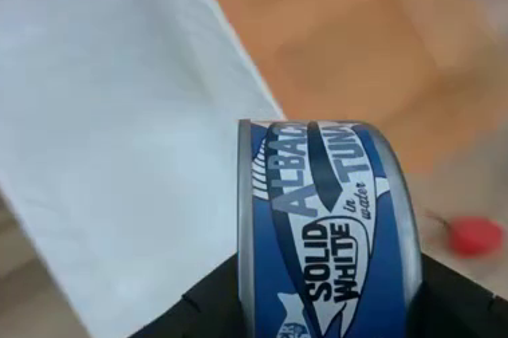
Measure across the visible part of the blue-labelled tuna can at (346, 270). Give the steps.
Actual size ≈ 3.3 cm
Edge pixels: (239, 270), (421, 270)
Size in the image = 421 - 239 = 182 px
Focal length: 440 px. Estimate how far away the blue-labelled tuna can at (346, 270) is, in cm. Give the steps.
Depth = focal length × actual size / size in the image = 440 × 3.3 / 182 = 8.0 cm
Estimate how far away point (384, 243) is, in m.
0.08
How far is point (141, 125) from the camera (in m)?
0.33
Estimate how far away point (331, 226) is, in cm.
7.9
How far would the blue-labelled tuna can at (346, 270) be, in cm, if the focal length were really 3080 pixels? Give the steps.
Depth = focal length × actual size / size in the image = 3080 × 3.3 / 182 = 55.8 cm
